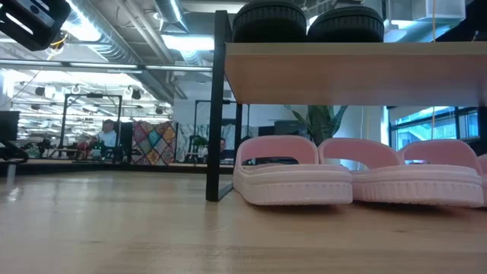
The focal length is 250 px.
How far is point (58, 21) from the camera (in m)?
0.22
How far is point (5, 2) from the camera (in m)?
0.20
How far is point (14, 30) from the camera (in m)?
0.19
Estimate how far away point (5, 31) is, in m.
0.19
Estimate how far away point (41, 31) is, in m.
0.22
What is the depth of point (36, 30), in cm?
21.7
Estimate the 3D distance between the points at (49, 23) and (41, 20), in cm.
1.1
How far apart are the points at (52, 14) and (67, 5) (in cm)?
1.5
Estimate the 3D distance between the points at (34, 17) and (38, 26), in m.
0.009
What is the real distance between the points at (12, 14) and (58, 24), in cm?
3.0
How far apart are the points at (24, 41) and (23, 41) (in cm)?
0.2
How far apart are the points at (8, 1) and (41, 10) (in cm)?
2.1
